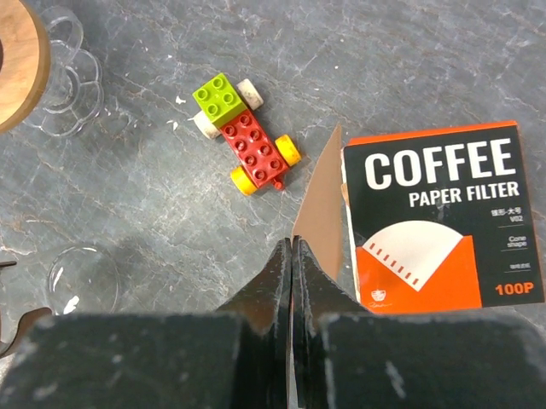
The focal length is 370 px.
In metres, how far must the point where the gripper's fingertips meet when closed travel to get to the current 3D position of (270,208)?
0.198

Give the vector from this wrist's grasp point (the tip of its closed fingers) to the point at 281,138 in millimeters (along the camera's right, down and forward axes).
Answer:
(0, -75, 173)

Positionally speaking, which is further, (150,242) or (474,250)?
(150,242)

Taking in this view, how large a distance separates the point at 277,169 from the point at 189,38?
0.550 ft

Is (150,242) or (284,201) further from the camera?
(150,242)

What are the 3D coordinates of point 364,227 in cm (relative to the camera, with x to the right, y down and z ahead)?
(6.9, 1.8, 27.3)

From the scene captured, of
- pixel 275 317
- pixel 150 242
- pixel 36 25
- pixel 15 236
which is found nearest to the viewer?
pixel 275 317

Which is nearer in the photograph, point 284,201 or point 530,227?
point 530,227

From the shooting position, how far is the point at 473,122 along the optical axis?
0.314 meters

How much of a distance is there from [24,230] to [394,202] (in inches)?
14.56

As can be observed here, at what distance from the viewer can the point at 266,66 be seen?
353mm

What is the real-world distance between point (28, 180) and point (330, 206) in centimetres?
35.2

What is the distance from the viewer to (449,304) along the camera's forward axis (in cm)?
25.9

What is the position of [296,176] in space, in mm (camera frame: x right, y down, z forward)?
(22, -26, 343)

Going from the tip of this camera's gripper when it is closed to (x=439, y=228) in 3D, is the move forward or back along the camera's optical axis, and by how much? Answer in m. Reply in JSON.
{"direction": "forward", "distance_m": 0.113}

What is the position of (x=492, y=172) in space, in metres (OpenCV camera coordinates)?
(0.160, -0.023, 0.258)

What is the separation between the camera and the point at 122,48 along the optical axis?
0.382 m

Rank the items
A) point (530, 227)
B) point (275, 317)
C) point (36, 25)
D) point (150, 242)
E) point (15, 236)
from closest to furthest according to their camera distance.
point (275, 317) < point (530, 227) < point (36, 25) < point (150, 242) < point (15, 236)

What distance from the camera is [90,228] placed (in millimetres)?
381

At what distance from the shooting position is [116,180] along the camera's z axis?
37.8 centimetres

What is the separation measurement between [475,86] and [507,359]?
0.348 metres

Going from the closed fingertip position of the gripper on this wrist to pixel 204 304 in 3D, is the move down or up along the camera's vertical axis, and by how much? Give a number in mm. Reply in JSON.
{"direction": "down", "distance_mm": 78}

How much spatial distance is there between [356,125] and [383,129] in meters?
0.025

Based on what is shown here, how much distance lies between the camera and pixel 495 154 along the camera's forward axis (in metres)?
0.259

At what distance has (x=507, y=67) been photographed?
310 mm

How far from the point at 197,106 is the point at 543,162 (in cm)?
31.8

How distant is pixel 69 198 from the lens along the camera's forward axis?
387mm
